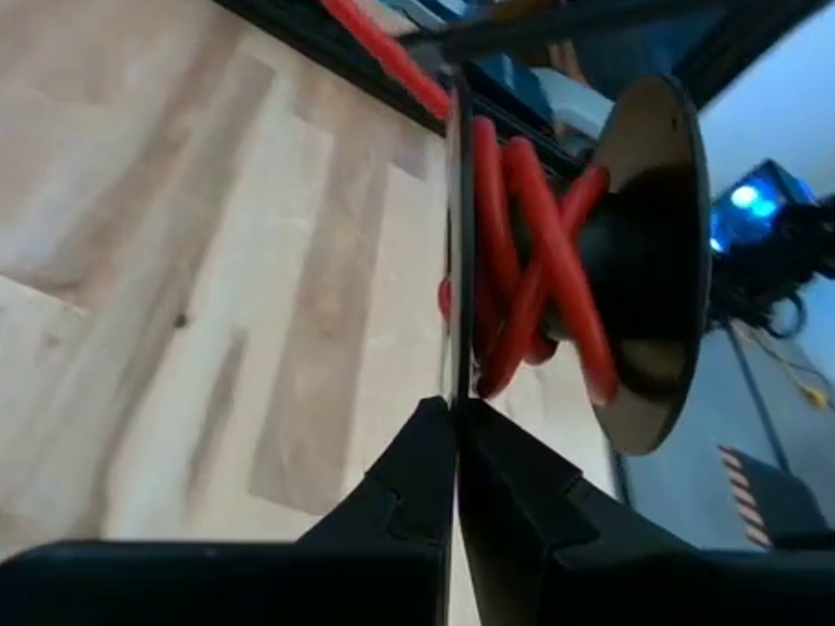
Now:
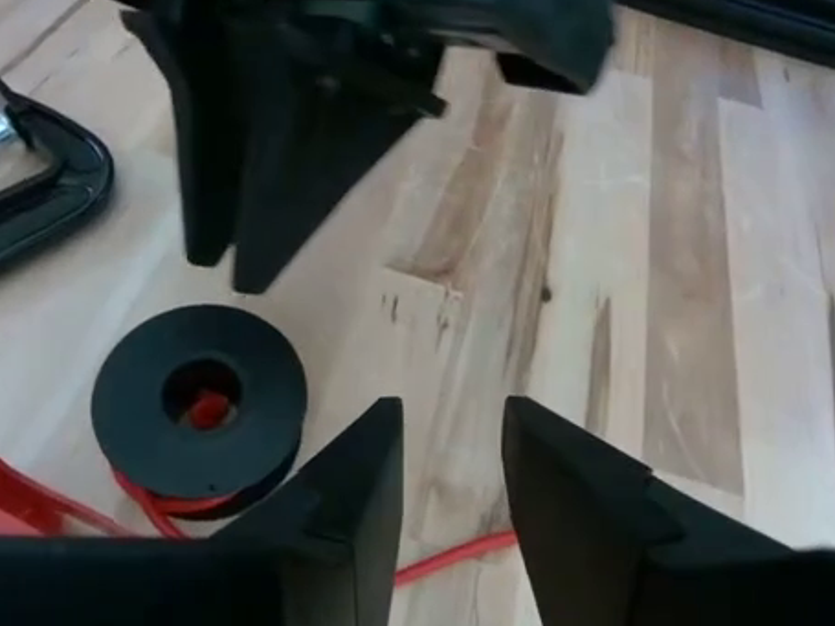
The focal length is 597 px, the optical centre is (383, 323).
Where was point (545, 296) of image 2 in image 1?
[180, 322]
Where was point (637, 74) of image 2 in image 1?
[322, 128]
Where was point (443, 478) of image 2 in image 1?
[8, 506]
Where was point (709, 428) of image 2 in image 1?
[317, 459]
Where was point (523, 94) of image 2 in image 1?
[207, 124]
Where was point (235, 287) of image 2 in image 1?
moved
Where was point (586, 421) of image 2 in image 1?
[197, 447]
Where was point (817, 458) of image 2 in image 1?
hidden
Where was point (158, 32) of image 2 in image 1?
moved
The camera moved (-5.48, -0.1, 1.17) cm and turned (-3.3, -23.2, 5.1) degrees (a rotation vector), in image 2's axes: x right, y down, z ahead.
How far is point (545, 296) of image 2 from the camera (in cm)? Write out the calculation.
Match in image 1: (180, 322)
Lens distortion: small
Without the rotation = (180, 322) rotated by (3.3, 23.2, -5.1) degrees = (428, 295)
Shift in x = 428 - 545 = -117 px
Pixels from centre = 428 - 383 = 45 px
Depth = (focal length * move right - pixels from centre * move ahead) / shift = (597 * (-5.48) - 45 * 1.17) / (-117) = (-3271.56 - 52.65) / (-117) = -3324.21 / (-117) = 28.4 cm
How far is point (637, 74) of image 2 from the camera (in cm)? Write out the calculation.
Match in image 1: (322, 128)
Lens distortion: small
Without the rotation = (322, 128) rotated by (3.3, 23.2, -5.1) degrees = (550, 76)
Shift in x = 550 - 637 = -87 px
Pixels from centre = 550 - 383 = 167 px
Depth = (focal length * move right - pixels from centre * move ahead) / shift = (597 * (-5.48) - 167 * 1.17) / (-87) = (-3271.56 - 195.39) / (-87) = -3466.95 / (-87) = 39.9 cm
